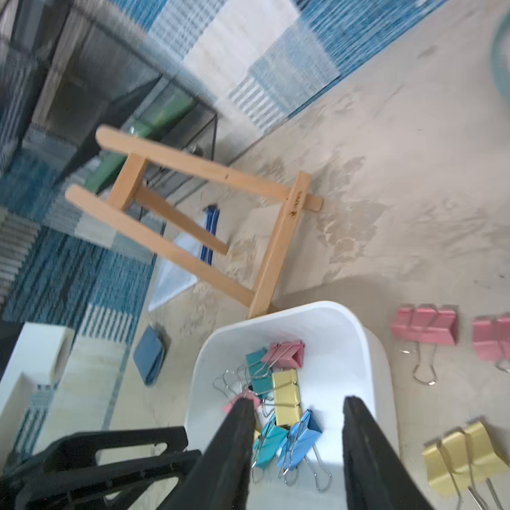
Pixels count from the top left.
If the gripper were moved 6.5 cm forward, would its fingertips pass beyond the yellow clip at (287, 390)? No
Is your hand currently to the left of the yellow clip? No
